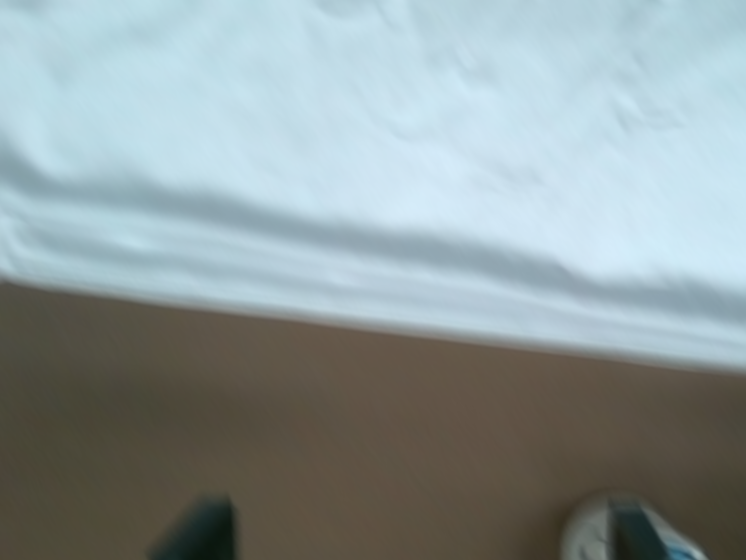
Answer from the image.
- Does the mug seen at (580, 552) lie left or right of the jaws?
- Right.
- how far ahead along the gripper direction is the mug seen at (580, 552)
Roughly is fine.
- ~29 cm.
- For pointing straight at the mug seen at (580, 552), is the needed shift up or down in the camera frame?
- Down.
